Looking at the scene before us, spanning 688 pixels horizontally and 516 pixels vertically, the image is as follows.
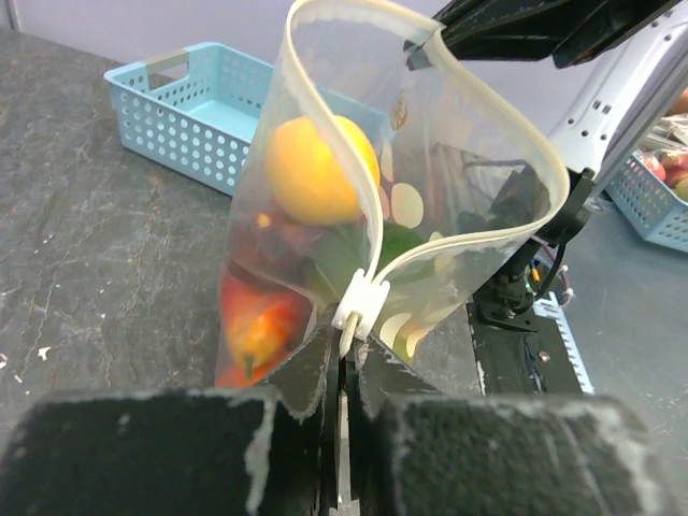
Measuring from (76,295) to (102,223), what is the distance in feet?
0.299

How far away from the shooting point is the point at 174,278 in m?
0.375

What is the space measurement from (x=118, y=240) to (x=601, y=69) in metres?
0.495

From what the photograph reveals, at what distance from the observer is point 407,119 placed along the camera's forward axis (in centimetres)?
21.9

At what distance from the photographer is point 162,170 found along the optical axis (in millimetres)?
481

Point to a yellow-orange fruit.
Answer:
(317, 167)

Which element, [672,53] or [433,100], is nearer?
[433,100]

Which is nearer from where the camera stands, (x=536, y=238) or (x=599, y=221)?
(x=536, y=238)

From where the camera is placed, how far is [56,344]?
11.92 inches

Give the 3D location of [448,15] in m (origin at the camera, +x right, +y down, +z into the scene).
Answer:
(0.049, -0.120, 0.207)

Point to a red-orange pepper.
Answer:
[258, 323]

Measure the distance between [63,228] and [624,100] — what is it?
1.773 ft

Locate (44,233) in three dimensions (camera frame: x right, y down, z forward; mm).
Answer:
(-273, -21, 370)

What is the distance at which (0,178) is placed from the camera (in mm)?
403

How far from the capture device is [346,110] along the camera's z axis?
22.9cm

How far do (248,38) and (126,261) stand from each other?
1.459ft

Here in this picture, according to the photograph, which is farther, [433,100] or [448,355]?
[448,355]

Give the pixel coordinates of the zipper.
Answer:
(473,238)

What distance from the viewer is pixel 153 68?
49.3 centimetres

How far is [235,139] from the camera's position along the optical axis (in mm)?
422
